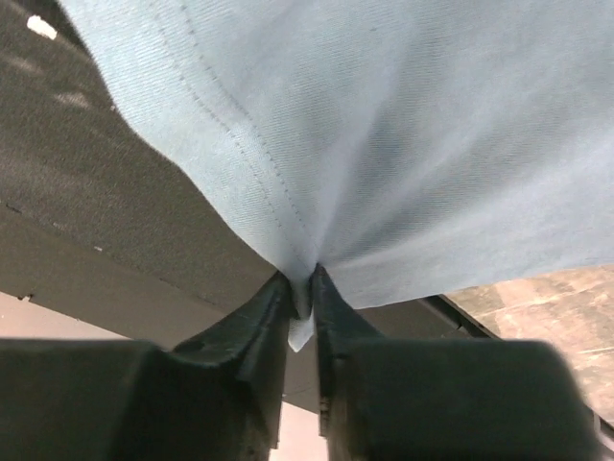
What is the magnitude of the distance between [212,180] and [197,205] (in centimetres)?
1.5

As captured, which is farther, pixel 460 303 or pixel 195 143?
pixel 460 303

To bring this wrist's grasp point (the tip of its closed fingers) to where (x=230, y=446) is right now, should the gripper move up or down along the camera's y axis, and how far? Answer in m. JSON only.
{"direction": "down", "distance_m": 0.019}

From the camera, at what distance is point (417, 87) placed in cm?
9.8

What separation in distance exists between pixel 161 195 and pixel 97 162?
0.020 m

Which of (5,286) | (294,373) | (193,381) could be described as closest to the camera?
(193,381)

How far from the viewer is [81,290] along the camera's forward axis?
0.505ft

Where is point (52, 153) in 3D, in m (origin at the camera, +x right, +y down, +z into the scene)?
(-0.076, -0.022, 0.108)

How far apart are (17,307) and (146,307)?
57mm

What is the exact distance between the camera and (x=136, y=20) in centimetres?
8.4

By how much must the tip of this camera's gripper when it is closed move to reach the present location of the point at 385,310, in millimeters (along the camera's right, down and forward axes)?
(37, 18, 20)

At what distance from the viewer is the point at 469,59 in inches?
3.63

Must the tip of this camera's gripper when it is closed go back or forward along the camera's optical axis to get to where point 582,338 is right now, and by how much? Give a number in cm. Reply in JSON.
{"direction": "forward", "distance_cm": 4.2}

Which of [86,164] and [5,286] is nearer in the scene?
[86,164]

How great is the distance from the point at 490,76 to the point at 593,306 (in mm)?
134

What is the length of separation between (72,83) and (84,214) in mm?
47

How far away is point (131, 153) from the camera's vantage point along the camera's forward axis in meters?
0.109

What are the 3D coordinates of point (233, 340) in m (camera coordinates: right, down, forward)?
(-0.017, 0.023, 0.077)

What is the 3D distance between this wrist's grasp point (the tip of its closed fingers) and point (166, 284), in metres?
0.055

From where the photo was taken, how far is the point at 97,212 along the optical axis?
0.124 meters

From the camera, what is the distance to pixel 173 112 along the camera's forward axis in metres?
0.099

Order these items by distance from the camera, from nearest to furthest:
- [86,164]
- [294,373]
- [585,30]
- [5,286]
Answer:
[585,30] < [86,164] < [5,286] < [294,373]

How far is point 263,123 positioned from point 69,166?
0.060m

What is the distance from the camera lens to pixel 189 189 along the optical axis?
118 millimetres

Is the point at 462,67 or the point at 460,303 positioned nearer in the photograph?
the point at 462,67

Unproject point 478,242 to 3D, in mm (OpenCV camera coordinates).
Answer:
(61, 5, 140)

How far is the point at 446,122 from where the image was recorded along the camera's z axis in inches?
4.14
